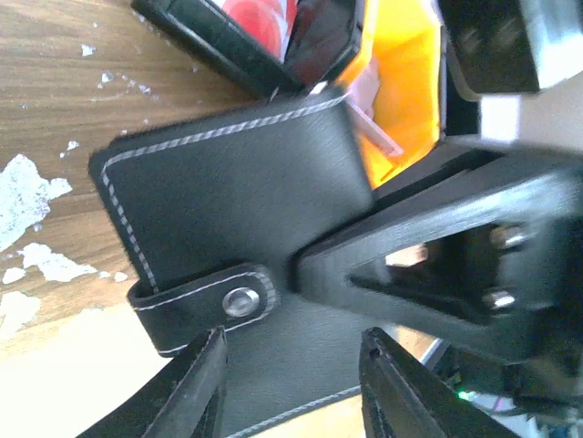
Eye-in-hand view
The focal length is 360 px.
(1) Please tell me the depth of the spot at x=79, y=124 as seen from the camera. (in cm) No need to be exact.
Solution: About 18 centimeters.
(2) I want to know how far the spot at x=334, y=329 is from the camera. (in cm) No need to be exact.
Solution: Around 12 centimeters.
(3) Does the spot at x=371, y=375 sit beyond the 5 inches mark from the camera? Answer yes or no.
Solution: No
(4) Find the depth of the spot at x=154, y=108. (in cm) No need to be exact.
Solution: Looks like 21 centimeters.
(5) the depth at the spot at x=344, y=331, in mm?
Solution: 120 millimeters or so.
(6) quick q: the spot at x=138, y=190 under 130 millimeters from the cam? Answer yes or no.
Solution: Yes
